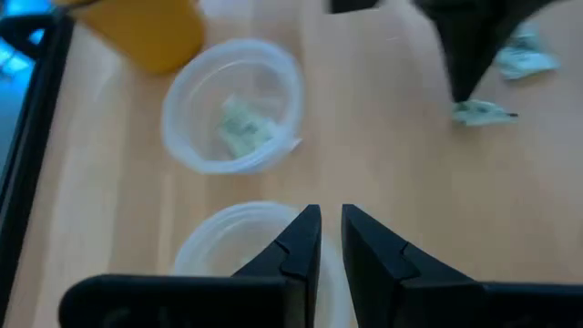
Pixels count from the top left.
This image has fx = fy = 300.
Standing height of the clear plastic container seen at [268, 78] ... 48 mm.
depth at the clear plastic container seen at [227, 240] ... 200 mm.
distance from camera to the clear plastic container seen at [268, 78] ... 265 mm.
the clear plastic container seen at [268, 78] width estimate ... 105 mm.
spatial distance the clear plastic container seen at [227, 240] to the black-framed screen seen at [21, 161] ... 251 mm.
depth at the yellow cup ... 273 mm.
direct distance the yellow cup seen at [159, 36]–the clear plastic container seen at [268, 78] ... 111 mm.
